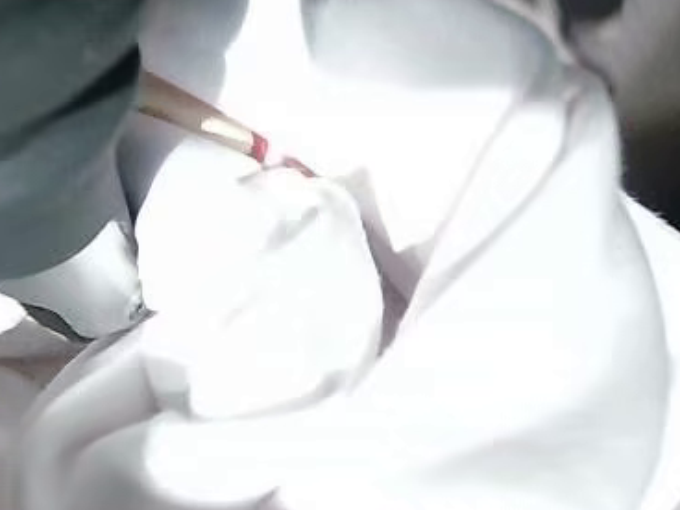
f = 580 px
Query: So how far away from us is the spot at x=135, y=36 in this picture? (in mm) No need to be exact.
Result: 85 mm.
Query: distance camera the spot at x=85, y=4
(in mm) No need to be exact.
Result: 75 mm.
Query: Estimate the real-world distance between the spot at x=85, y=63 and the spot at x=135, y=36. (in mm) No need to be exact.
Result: 10 mm.
